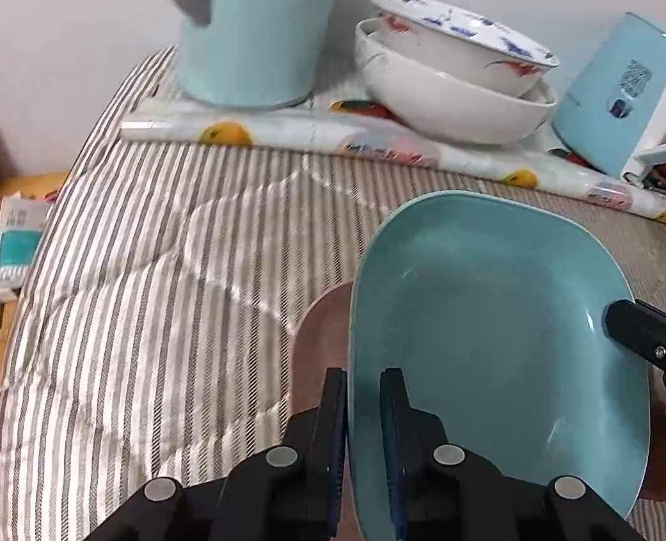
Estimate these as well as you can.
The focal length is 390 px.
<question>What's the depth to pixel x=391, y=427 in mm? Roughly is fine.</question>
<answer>91 mm</answer>
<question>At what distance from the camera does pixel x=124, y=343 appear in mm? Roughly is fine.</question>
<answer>186 mm</answer>
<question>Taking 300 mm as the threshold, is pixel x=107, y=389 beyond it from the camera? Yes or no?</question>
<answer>no</answer>
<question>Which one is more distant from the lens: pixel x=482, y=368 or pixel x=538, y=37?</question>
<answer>pixel x=538, y=37</answer>
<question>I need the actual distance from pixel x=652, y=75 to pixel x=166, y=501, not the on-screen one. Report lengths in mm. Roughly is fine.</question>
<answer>499 mm</answer>
